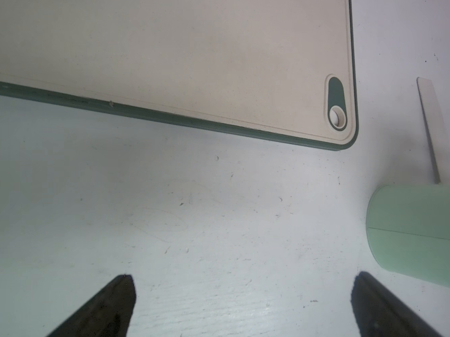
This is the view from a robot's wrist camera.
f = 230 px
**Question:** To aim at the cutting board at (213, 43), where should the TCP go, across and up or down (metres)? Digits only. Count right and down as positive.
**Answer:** -0.031, -0.080

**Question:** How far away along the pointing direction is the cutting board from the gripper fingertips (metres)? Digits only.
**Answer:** 0.177

